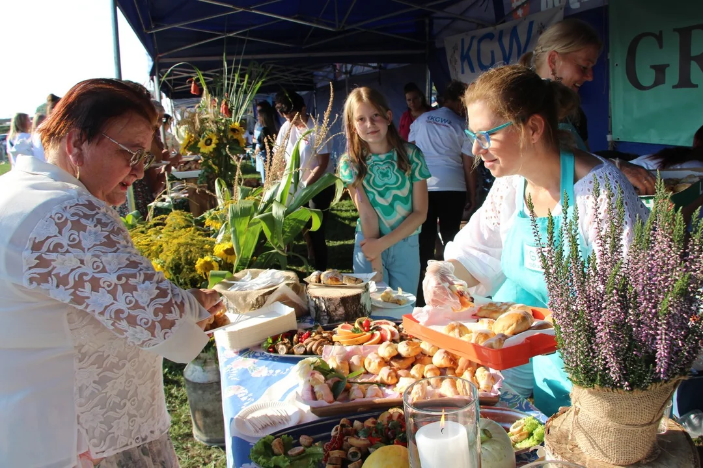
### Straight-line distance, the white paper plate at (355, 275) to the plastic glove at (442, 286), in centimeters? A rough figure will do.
roughly 64cm

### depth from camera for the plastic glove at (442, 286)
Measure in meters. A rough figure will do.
roughly 1.91m

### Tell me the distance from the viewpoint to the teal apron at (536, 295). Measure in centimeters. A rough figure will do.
roughly 199cm

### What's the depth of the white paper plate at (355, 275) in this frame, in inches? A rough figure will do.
roughly 99in

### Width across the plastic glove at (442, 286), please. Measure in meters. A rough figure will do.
roughly 0.14m

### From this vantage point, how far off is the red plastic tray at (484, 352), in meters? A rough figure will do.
roughly 1.61m

